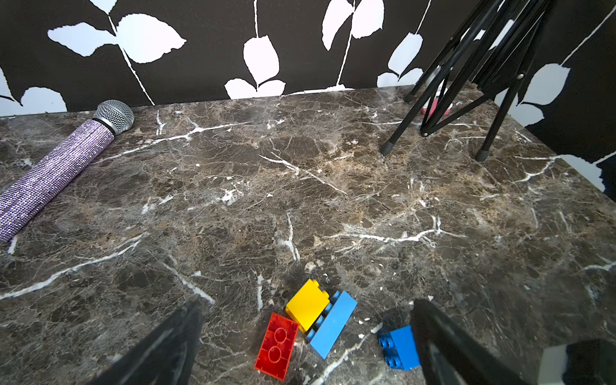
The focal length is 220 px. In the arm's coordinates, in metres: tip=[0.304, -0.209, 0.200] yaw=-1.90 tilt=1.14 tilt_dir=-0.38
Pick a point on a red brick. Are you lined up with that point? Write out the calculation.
Red brick: at (277, 346)
Spot straight below the gripper: (285, 343)
Error right in the image ≈ -0.009 m
Error up in the image ≈ -0.002 m
Image right, in the arm's axes = (cos(yaw), sin(yaw)) = (cos(-1.90), sin(-1.90)) = (-0.323, -0.946)
Image up, in the arm's axes = (-sin(yaw), cos(yaw)) = (0.946, -0.323)
Move = error right · image right + error up · image up = -0.009 · (-0.323, -0.946) + (-0.002) · (0.946, -0.323) = (0.001, 0.009) m
Target = tip + move = (0.304, -0.209) + (0.001, 0.009) = (0.305, -0.200) m
Length of the move = √(0.001² + 0.009²) = 0.009 m
Lined up (within 0.02 m)? 0.009 < 0.02, so yes
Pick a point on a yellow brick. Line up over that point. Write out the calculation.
Yellow brick: at (307, 303)
Spot straight below the gripper: (285, 343)
Error right in the image ≈ 0.021 m
Error up in the image ≈ 0.034 m
Image right, in the arm's axes = (cos(yaw), sin(yaw)) = (cos(-1.90), sin(-1.90)) = (-0.323, -0.946)
Image up, in the arm's axes = (-sin(yaw), cos(yaw)) = (0.946, -0.323)
Move = error right · image right + error up · image up = 0.021 · (-0.323, -0.946) + 0.034 · (0.946, -0.323) = (0.025, -0.031) m
Target = tip + move = (0.304, -0.209) + (0.025, -0.031) = (0.329, -0.240) m
Length of the move = √(0.025² + (-0.031)²) = 0.040 m
Lined up to begin with (within 0.02 m)? 0.040 ≥ 0.02, so no
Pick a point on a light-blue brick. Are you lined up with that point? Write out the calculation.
Light-blue brick: at (333, 324)
Spot straight below the gripper: (285, 343)
Error right in the image ≈ 0.049 m
Error up in the image ≈ 0.016 m
Image right, in the arm's axes = (cos(yaw), sin(yaw)) = (cos(-1.90), sin(-1.90)) = (-0.323, -0.946)
Image up, in the arm's axes = (-sin(yaw), cos(yaw)) = (0.946, -0.323)
Move = error right · image right + error up · image up = 0.049 · (-0.323, -0.946) + 0.016 · (0.946, -0.323) = (-0.001, -0.052) m
Target = tip + move = (0.304, -0.209) + (-0.001, -0.052) = (0.303, -0.261) m
Length of the move = √((-0.001)² + (-0.052)²) = 0.052 m
Lined up (within 0.02 m)? 0.052 ≥ 0.02, so no
